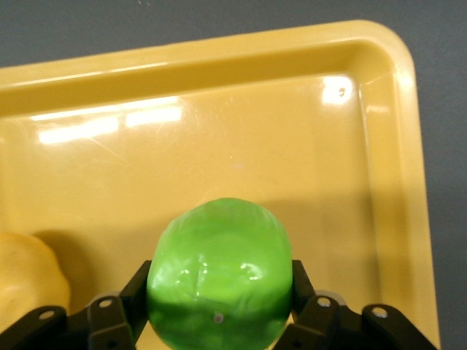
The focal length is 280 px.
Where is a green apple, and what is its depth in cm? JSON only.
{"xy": [220, 278], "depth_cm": 12.5}
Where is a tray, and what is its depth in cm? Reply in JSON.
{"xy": [294, 120], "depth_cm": 20.8}
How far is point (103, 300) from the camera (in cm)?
11.6
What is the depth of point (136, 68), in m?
0.175
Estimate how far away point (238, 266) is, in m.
0.128
